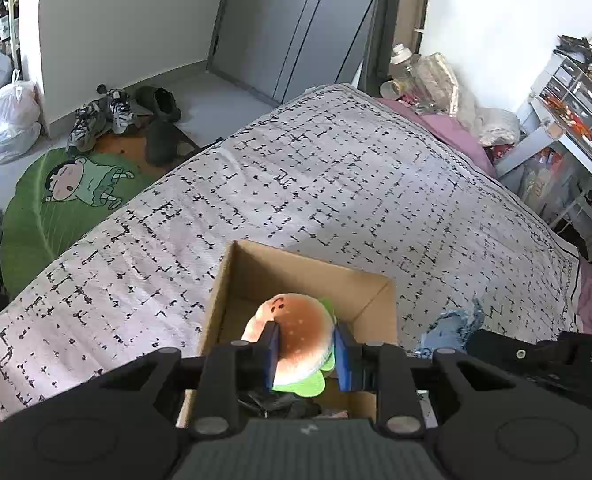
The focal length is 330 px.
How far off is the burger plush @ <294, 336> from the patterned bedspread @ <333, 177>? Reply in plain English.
The actual distance between the patterned bedspread @ <333, 177> and the burger plush @ <294, 336> is close to 389 mm.
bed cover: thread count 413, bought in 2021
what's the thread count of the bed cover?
413
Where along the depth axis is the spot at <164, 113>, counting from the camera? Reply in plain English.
The camera is separated from the spot at <164, 113> by 1149 mm.
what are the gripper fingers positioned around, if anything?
They're positioned around a round, peach-orange toy with green parts.
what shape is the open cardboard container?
rectangular
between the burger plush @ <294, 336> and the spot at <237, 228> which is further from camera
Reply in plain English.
Of the pair the burger plush @ <294, 336> and the spot at <237, 228>, the one farther out is the spot at <237, 228>.
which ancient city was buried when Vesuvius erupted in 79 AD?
Pompeii
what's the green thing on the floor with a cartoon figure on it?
It's a floor mat.
